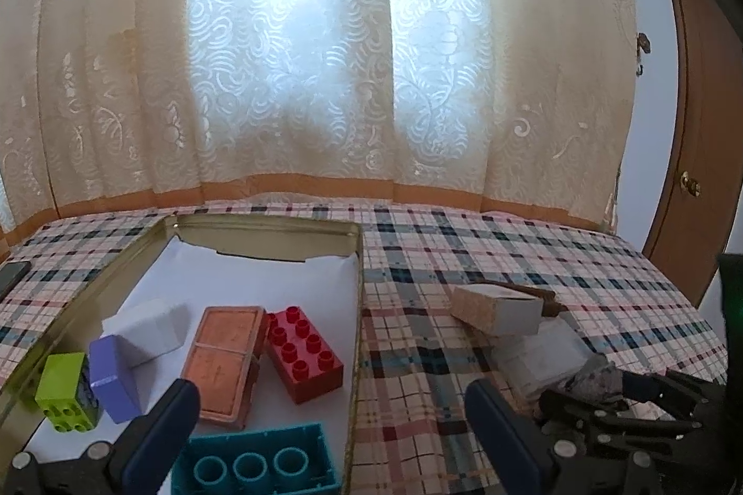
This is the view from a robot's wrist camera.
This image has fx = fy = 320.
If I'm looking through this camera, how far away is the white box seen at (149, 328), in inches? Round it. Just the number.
7
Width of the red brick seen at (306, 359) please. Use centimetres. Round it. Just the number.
3
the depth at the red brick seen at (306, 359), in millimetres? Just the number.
183
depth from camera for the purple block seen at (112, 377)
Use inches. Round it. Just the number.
5
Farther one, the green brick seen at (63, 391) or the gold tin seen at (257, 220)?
gold tin
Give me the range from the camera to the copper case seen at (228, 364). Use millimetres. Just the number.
165
